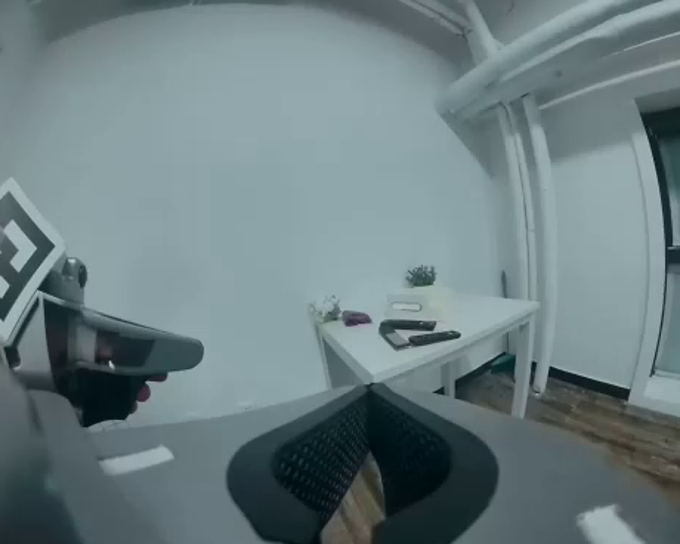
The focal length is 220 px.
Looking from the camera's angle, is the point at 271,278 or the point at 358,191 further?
the point at 358,191

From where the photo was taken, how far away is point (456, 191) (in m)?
1.304

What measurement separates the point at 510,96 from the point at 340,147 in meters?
1.132

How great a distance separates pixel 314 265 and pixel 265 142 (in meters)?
0.610

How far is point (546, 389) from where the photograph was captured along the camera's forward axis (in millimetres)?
1019

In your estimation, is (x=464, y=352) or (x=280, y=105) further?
(x=280, y=105)

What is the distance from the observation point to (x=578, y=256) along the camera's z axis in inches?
35.56

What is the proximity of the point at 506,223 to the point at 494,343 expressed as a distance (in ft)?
3.163

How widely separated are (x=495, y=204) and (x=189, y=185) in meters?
1.929

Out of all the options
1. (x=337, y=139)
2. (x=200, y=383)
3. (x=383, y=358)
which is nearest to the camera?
(x=383, y=358)

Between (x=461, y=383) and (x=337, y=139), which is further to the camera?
(x=461, y=383)

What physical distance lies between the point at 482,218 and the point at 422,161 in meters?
0.642

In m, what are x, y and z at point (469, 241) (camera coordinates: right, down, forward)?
(0.876, -0.214, 1.356)

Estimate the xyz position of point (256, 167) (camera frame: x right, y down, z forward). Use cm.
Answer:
(-37.8, -45.9, 93.4)

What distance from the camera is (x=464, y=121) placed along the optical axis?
4.377 feet

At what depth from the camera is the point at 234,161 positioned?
0.901m

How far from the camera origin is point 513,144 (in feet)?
3.446

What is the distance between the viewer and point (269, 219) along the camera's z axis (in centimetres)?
96.3

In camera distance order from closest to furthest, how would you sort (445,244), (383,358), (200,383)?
1. (383,358)
2. (200,383)
3. (445,244)

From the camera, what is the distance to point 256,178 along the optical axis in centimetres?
93.7

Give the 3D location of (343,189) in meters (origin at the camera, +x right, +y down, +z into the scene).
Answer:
(0.012, -0.402, 1.062)

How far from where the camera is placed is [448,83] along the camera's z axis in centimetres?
128.2

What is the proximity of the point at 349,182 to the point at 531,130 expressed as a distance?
46.16 inches
